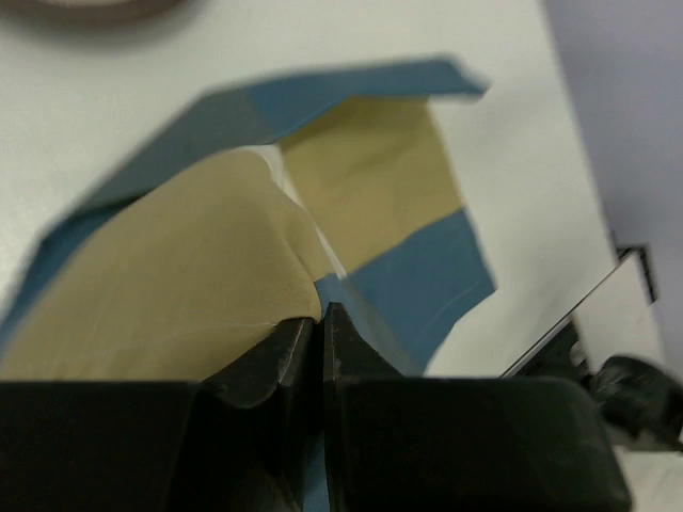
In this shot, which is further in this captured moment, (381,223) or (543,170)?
(543,170)

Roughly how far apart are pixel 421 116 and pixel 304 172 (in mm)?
133

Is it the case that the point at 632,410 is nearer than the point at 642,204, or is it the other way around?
the point at 632,410

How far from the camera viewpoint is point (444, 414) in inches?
1.27

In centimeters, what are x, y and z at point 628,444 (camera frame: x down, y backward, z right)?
(17.3, -39.3, 27.7)

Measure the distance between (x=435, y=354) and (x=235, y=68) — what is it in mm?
303

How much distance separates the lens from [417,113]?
0.385m

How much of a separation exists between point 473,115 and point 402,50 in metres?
0.100

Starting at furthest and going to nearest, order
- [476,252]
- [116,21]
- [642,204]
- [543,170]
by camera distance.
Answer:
[642,204], [543,170], [476,252], [116,21]

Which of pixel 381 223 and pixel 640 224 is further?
pixel 640 224

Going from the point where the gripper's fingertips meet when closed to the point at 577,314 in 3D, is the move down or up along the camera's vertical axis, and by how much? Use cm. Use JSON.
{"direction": "down", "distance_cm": 4.7}

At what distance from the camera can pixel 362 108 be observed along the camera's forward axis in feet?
1.171

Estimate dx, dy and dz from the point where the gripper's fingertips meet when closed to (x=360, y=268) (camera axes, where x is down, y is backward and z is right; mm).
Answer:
(-12, -206, 25)

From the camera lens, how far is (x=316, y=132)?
0.338 meters

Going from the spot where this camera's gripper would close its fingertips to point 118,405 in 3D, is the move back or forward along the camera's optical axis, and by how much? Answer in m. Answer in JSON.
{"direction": "back", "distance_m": 0.117}

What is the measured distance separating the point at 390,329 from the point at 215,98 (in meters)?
0.233

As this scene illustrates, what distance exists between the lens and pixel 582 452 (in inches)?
1.21

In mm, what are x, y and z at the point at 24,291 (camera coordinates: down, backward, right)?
(17, -244, -185)

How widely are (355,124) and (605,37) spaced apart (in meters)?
0.439

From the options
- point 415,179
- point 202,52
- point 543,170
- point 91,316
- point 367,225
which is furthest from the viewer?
point 543,170

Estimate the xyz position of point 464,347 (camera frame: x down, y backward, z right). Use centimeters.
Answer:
(8.5, -42.2, 12.9)

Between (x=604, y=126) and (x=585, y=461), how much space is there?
28.16 inches

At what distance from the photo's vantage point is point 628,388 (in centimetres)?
38.5

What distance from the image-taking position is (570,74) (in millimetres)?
605

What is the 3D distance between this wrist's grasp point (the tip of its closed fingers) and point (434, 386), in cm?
11.6

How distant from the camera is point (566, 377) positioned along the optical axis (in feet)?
1.480

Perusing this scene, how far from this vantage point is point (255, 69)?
31.3cm
